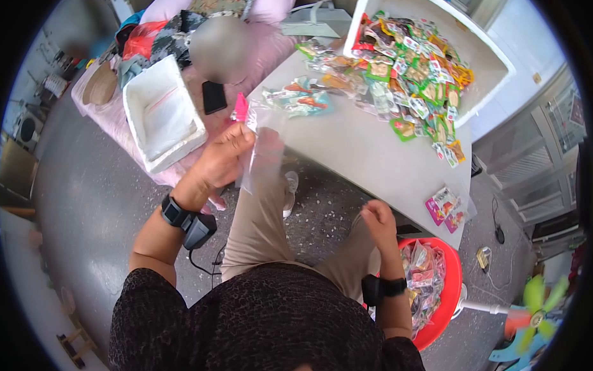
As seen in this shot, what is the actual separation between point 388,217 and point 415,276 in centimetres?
64.6

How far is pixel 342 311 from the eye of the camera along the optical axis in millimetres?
233

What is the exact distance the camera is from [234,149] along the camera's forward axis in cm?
22.9

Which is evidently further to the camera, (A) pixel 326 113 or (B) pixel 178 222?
(A) pixel 326 113

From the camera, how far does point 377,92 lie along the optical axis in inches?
20.07

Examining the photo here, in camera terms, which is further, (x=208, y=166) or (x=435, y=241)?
(x=435, y=241)

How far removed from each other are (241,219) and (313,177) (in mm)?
552

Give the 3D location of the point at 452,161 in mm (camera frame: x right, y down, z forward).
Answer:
(526, -81, 499)

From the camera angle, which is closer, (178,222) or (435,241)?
(178,222)

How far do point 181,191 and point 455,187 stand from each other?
0.727 m

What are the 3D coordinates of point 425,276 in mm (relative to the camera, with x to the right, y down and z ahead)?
(630, 441, 716)

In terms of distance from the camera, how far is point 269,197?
18.62 inches

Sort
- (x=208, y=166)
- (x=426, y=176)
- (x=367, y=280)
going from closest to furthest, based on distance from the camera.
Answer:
(x=208, y=166)
(x=367, y=280)
(x=426, y=176)

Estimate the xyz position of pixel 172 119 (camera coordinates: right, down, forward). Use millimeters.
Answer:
(-374, -200, 480)

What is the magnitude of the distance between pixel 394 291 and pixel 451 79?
0.724 metres

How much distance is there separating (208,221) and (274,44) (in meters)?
0.754

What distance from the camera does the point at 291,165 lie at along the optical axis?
0.934 m

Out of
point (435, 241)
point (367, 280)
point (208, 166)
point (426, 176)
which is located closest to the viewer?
point (208, 166)

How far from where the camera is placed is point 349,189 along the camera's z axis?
949mm

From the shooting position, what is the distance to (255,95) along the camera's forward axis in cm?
50.4

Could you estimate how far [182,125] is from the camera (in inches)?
18.21

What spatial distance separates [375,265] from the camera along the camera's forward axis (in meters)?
0.433

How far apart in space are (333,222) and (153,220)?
0.779 meters
